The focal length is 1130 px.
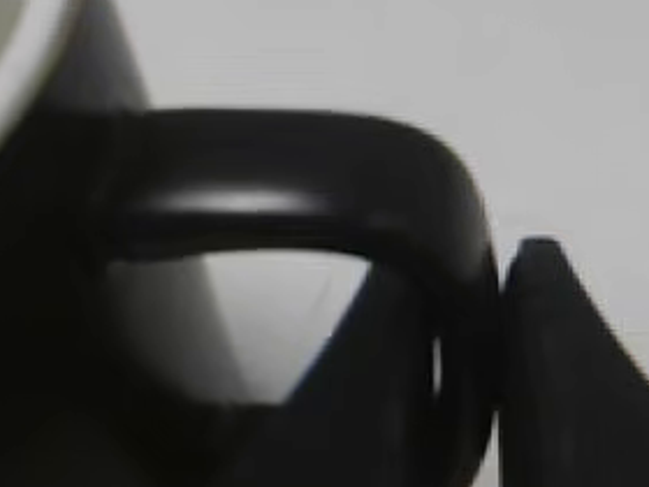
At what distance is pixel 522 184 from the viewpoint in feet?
0.611

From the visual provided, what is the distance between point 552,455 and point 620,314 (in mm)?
92

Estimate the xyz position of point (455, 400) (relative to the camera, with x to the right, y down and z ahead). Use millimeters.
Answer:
(12, 14, 105)

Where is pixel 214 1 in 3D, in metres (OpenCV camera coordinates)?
(-0.021, -0.046, 0.218)

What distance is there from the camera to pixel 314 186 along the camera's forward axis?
0.300 feet

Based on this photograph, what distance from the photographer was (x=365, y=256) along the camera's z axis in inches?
3.64

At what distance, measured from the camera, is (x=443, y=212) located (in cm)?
9.4

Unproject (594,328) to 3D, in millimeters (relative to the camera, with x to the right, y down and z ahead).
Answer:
(24, 8, 100)

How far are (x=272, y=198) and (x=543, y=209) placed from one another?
0.100 meters

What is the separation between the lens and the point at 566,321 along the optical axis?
0.101m

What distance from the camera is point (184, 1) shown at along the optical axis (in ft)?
0.716

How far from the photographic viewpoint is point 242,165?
3.63 inches

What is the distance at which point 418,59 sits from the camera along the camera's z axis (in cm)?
20.6

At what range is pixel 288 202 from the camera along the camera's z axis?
0.296ft

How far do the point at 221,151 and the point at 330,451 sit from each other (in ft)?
0.083
